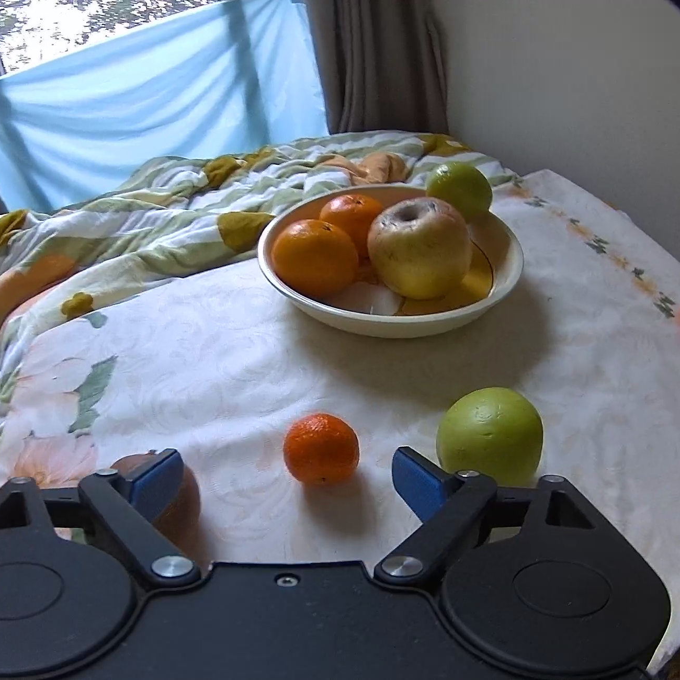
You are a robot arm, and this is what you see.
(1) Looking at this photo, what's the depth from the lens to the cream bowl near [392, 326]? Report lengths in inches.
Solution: Looking through the camera, the cream bowl near [392, 326] is about 8.3 inches away.
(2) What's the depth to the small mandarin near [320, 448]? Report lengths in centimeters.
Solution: Seen from the camera, the small mandarin near [320, 448] lies at a depth of 16.7 centimeters.
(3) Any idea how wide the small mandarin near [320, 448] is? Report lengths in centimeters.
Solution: The real width of the small mandarin near [320, 448] is roughly 3.5 centimeters.
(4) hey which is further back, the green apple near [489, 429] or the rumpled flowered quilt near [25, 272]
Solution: For the green apple near [489, 429] versus the rumpled flowered quilt near [25, 272], the deeper object is the rumpled flowered quilt.
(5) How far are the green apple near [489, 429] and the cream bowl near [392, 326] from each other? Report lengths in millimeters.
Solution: Measured point to point, the green apple near [489, 429] and the cream bowl near [392, 326] are 88 millimeters apart.
